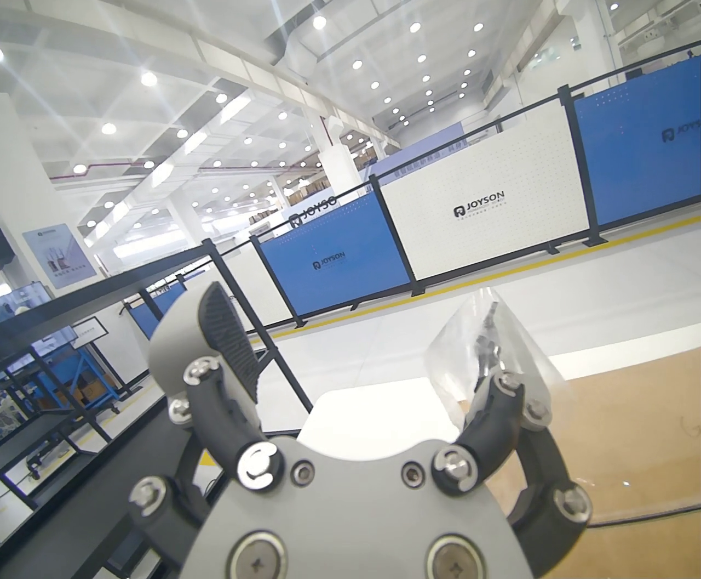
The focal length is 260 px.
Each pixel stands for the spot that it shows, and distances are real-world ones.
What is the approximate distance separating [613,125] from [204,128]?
15.673 ft

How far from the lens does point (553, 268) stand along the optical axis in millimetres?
1948

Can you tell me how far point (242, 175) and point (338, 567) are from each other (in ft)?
18.339

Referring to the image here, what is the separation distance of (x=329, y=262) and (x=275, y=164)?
10.301ft

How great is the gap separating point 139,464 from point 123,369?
4.055 meters

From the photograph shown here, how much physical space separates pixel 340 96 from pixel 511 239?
3.993 metres

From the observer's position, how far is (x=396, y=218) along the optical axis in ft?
7.889

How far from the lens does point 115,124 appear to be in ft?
10.342

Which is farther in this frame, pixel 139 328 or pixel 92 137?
pixel 139 328

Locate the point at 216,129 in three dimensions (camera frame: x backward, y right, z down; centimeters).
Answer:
(-373.3, -209.2, -236.8)

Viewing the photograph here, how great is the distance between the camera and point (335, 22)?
3.155 metres

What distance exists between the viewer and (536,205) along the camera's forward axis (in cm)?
203.0

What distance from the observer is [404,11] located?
3272 mm

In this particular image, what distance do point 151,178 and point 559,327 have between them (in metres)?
5.582

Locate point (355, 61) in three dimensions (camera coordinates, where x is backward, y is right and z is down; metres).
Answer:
(-3.828, -0.046, -3.473)

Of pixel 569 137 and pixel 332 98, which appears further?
pixel 332 98

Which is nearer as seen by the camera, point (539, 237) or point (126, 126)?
point (539, 237)

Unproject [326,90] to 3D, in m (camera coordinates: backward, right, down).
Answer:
(-4.182, -0.514, -3.266)

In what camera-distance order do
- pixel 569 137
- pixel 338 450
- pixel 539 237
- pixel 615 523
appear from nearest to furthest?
pixel 615 523, pixel 338 450, pixel 569 137, pixel 539 237

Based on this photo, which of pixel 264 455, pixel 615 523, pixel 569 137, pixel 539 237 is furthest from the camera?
pixel 539 237

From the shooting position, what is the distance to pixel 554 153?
1847 millimetres

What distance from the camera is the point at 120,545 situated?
35.2 cm

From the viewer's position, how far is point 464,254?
2366 millimetres
